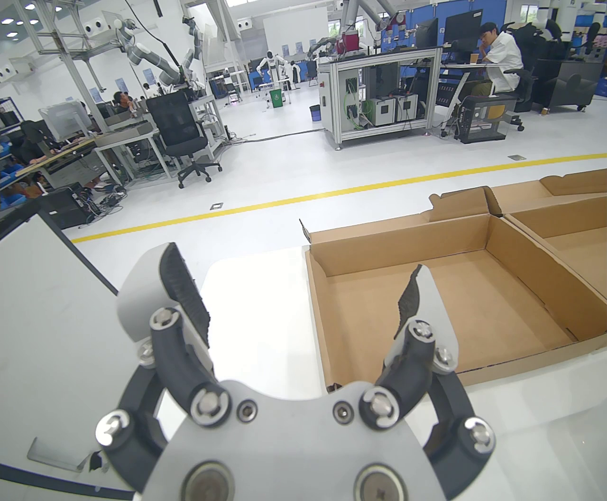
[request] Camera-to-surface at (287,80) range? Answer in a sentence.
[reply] The surface at (287,80) sits about 5.72 m away.
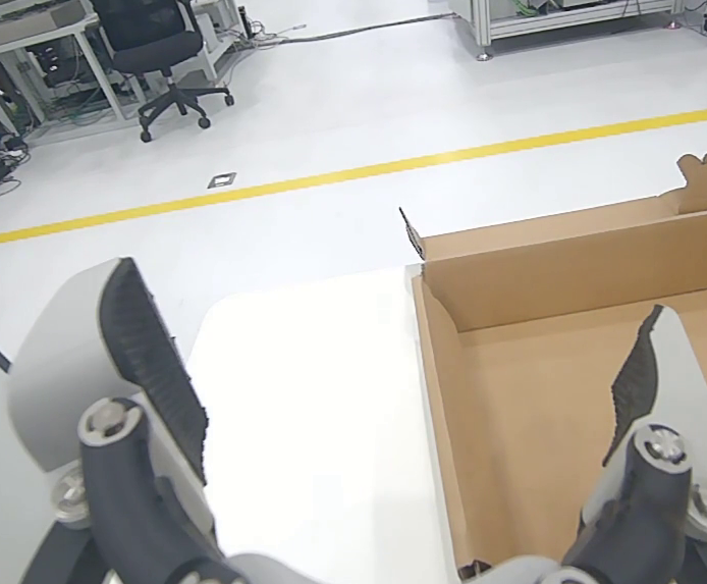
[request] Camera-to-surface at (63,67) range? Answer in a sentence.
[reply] The surface at (63,67) sits about 3.75 m away.
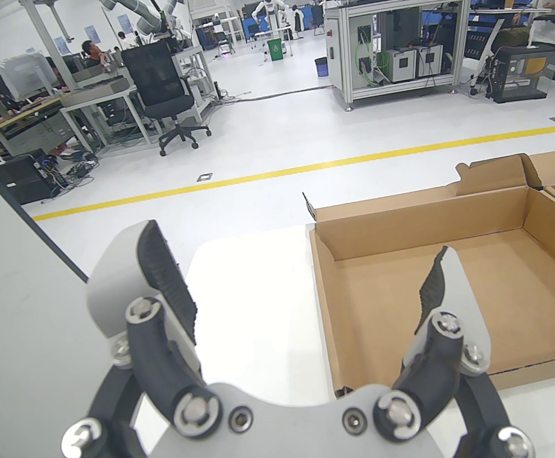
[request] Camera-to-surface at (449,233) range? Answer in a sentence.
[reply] The surface at (449,233) sits about 0.37 m away.
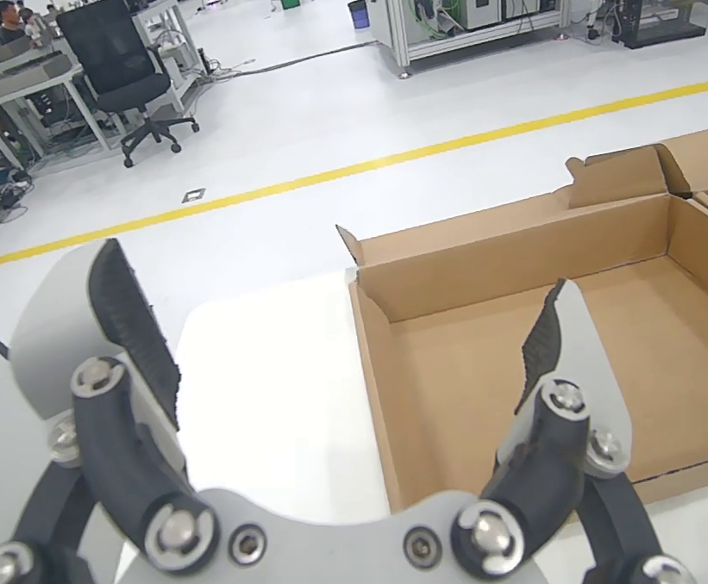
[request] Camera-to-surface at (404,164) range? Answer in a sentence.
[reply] The surface at (404,164) sits about 2.06 m away.
